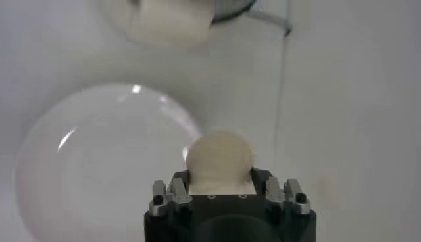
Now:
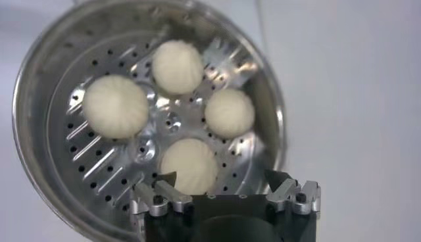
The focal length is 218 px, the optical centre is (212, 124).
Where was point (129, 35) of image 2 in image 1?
out of view
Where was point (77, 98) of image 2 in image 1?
out of view
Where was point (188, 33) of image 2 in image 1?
out of view
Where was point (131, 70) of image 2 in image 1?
out of view
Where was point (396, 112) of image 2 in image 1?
out of view
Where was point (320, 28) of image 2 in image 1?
out of view
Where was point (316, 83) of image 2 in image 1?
out of view
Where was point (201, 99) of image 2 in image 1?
out of view
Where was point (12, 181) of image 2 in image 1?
out of view
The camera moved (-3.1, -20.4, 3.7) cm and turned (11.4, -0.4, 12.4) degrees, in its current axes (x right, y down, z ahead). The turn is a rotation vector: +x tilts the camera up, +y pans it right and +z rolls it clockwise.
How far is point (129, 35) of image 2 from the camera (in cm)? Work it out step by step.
In image 1: out of view, so can't triangulate
Estimated depth ≈ 30.8 cm
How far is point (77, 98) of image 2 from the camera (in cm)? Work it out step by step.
In image 1: out of view, so can't triangulate
Estimated depth ≈ 26.7 cm
